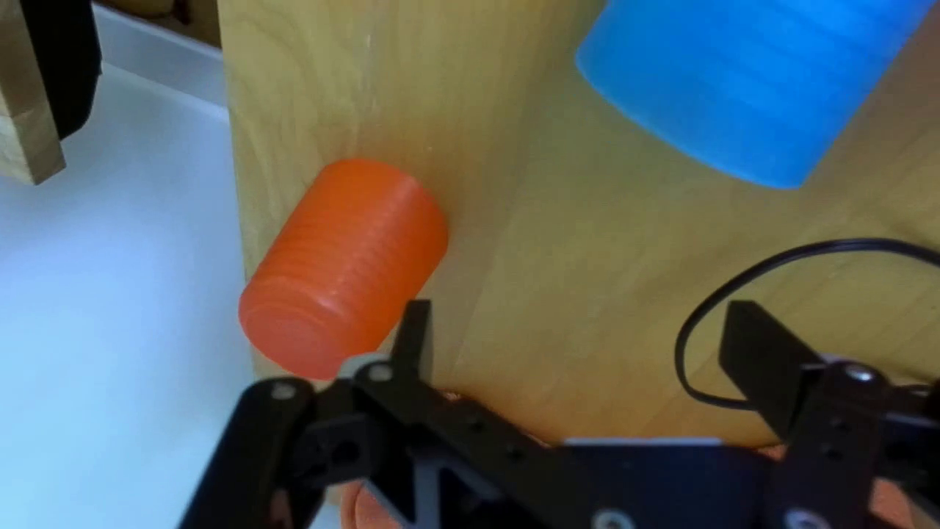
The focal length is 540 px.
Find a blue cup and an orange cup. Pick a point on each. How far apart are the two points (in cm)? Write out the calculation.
Blue cup: at (745, 76), depth ≈ 12.5 cm
Orange cup: at (357, 250), depth ≈ 22.1 cm
Gap across the image ≈ 11.7 cm
Depth gap = 22.1 − 12.5 = 9.6 cm
Straight-line distance = √(gap across the image² + depth gap²) = √(11.7² + 9.6²) = 15.1 cm
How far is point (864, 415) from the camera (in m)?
0.095
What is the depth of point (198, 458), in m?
0.604
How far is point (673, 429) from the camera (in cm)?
32.5
